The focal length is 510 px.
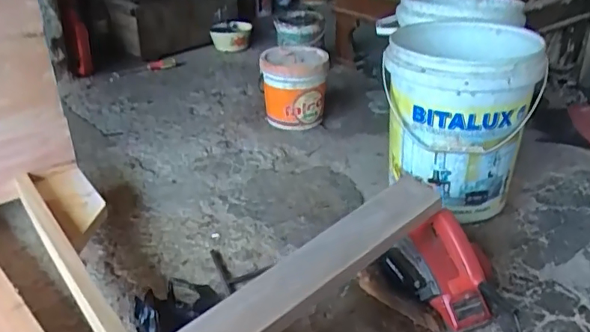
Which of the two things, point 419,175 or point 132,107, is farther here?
point 132,107

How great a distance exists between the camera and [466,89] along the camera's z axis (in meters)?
0.95

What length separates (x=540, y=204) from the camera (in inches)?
46.41

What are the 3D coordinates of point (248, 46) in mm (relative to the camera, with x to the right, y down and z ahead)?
(-185, -479, 2055)

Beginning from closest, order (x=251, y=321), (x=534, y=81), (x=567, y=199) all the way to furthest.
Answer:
(x=251, y=321)
(x=534, y=81)
(x=567, y=199)

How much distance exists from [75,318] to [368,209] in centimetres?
52.8

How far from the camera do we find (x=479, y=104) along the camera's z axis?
96.2 centimetres

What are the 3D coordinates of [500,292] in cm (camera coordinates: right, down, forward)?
(37.7, 23.3, 94.0)

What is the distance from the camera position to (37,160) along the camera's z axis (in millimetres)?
1060

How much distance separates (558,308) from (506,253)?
6.37 inches

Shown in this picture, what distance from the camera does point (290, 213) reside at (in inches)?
44.67

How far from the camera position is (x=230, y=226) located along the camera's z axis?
1.09 m

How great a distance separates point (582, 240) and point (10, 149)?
3.862 ft

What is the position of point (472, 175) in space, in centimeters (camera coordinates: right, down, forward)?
(36.3, 1.9, 104.4)

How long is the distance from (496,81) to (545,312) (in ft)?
1.37

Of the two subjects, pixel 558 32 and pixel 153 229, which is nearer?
pixel 153 229

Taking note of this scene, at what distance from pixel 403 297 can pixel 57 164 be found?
2.484ft

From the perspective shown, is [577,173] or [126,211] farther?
[577,173]

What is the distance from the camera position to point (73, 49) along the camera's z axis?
1.67 metres

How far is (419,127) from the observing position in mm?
1038

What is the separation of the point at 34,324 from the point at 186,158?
631mm

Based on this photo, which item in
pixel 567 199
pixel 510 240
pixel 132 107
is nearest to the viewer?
pixel 510 240

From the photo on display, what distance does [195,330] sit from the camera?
67.6cm
